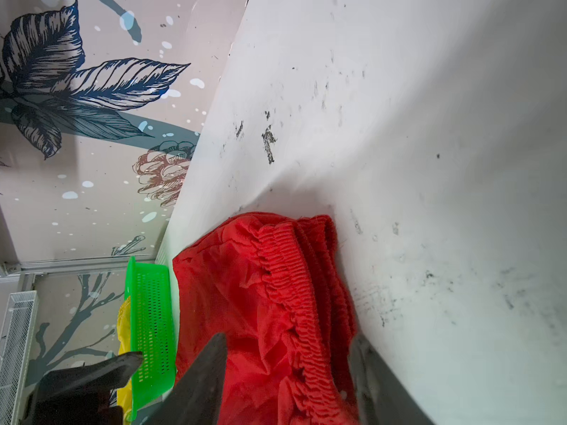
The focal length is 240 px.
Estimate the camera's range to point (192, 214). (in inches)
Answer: About 21.9 inches from the camera.
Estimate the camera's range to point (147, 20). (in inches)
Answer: About 15.2 inches from the camera.
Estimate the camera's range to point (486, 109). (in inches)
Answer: About 4.9 inches from the camera.
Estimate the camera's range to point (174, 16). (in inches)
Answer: About 15.4 inches from the camera.
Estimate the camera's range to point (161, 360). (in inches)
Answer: About 24.2 inches from the camera.
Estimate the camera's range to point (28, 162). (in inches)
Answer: About 20.7 inches from the camera.
